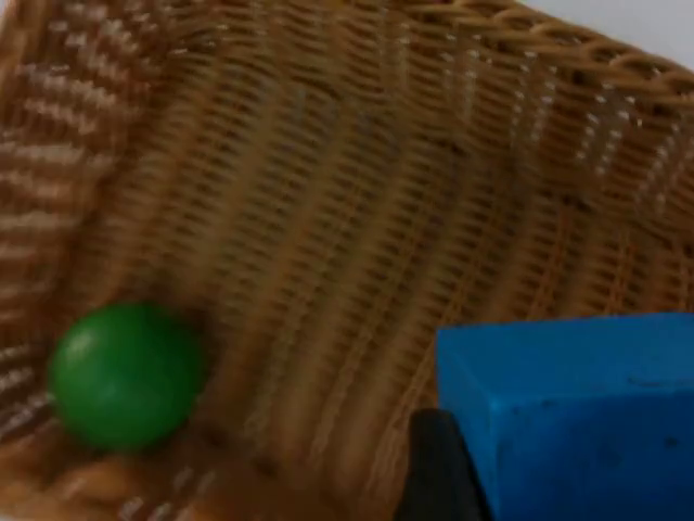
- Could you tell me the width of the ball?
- 1.7 inches.
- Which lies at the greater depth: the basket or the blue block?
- The basket.
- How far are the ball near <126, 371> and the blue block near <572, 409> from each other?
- 5.4 inches.
